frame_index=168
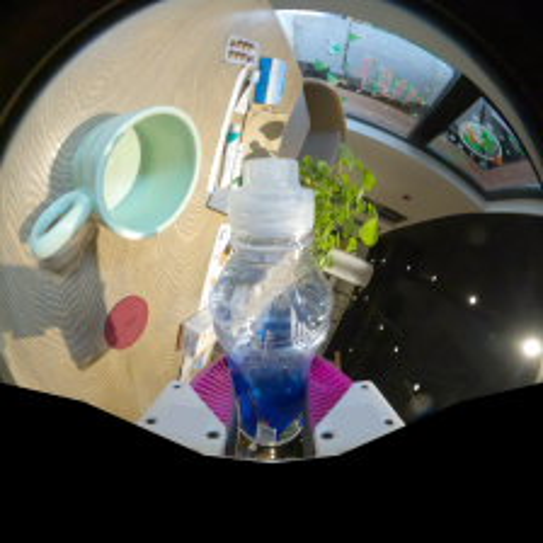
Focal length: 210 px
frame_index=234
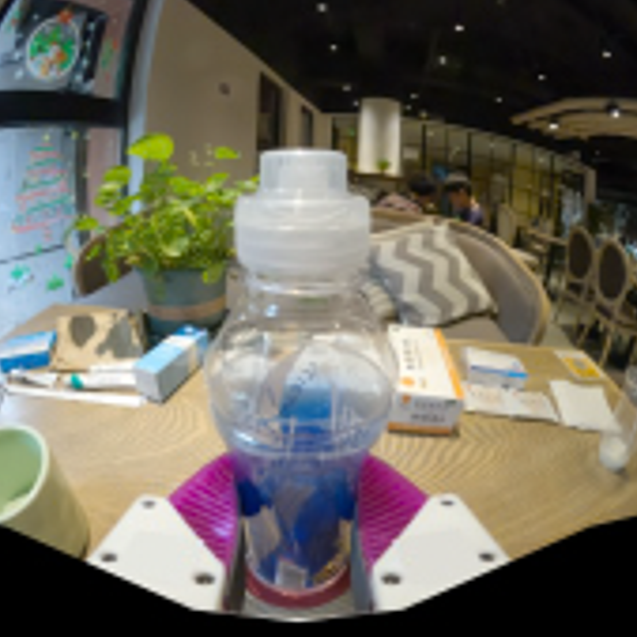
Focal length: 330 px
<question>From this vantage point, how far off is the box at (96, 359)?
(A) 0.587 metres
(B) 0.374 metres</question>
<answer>B</answer>
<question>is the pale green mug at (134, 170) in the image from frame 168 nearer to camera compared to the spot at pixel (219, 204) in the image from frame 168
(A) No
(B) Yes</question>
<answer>B</answer>
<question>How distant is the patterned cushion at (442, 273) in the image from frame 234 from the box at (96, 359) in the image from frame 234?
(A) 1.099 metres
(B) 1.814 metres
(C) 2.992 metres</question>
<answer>A</answer>
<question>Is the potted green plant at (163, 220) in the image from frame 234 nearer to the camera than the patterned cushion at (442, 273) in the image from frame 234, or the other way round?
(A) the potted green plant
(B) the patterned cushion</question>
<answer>A</answer>
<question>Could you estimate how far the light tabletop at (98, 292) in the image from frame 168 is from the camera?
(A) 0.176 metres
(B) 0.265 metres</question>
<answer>A</answer>
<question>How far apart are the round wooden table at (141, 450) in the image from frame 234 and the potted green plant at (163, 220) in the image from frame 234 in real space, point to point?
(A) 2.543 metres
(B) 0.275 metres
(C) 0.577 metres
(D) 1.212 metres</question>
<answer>B</answer>
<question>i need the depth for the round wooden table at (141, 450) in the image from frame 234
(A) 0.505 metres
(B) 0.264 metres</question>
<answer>B</answer>
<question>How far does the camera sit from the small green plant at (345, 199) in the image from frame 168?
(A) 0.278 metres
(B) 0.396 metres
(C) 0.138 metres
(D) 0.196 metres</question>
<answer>B</answer>
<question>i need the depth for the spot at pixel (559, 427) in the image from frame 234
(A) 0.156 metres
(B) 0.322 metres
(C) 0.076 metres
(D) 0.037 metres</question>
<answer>B</answer>
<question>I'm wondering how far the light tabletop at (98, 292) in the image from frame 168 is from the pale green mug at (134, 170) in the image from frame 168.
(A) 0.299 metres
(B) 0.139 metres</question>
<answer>B</answer>
